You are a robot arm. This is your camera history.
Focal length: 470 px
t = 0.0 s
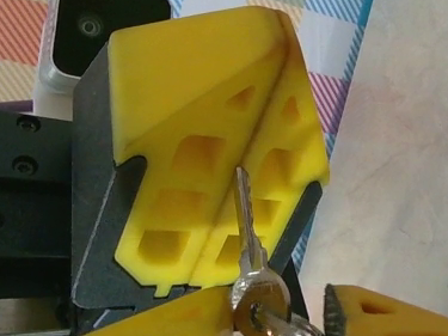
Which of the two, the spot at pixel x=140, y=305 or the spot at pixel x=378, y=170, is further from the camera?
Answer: The spot at pixel x=378, y=170.
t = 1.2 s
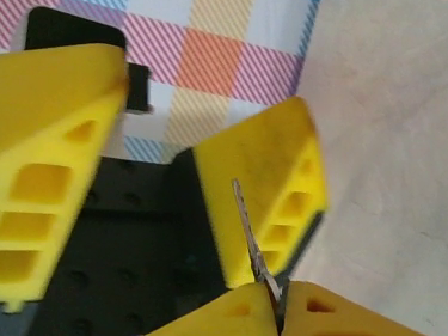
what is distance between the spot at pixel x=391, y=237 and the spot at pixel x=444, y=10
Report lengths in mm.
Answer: Around 195 mm.
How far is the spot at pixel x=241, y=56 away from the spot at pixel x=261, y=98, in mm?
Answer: Around 73 mm.
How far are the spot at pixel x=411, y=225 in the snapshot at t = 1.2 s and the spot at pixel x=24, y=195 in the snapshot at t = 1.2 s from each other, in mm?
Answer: Around 330 mm.
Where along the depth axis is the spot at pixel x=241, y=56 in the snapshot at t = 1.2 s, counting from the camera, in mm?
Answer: Around 712 mm.
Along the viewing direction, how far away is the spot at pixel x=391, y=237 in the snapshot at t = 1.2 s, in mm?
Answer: Around 393 mm.
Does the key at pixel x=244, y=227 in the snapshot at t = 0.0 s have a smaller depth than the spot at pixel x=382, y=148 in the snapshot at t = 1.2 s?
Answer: Yes.
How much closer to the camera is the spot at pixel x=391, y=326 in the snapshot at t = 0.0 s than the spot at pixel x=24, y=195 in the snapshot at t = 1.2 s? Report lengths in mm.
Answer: 30 mm.
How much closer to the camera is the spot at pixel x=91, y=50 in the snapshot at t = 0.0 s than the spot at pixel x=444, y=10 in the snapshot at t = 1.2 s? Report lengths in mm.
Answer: 197 mm.
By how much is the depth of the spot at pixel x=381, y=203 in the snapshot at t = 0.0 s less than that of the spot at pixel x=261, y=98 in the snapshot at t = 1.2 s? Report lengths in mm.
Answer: 243 mm.
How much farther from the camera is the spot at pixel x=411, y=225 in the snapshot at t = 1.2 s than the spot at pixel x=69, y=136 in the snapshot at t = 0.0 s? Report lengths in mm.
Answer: 220 mm.
